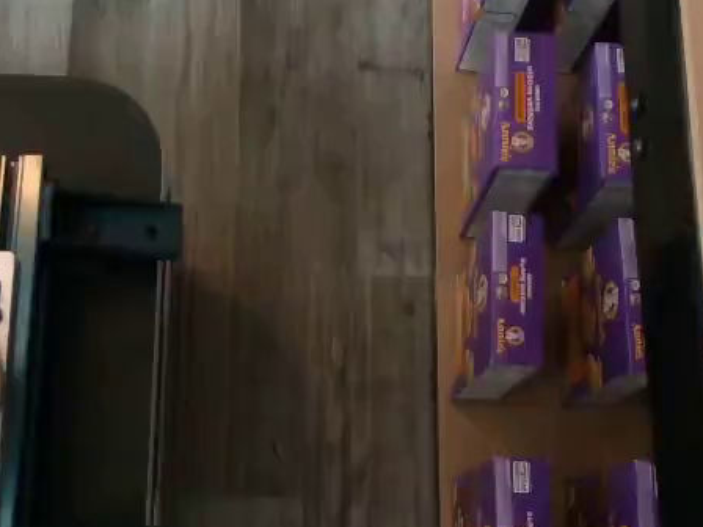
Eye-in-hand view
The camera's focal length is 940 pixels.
Which has more distance from the camera: the spot at pixel (102, 123) or the spot at pixel (284, 480)? Reply in plain English.
Looks like the spot at pixel (284, 480).
Need depth of the spot at pixel (71, 54) from the camera. Reply in plain English.
Looks like 45.7 in.
Let me know the depth of the spot at pixel (247, 130). Reply in plain English.
I'd estimate 44.6 in.
the depth at the spot at pixel (364, 267)? Reply in plain English.
Somewhere near 42.6 in.
Looking at this photo, what's the depth of the spot at pixel (247, 221)? Reply in plain English.
Somewhere near 43.2 in.
What's the depth of the spot at pixel (228, 468) in this frame? Reply in plain English.
It's about 40.1 in away.
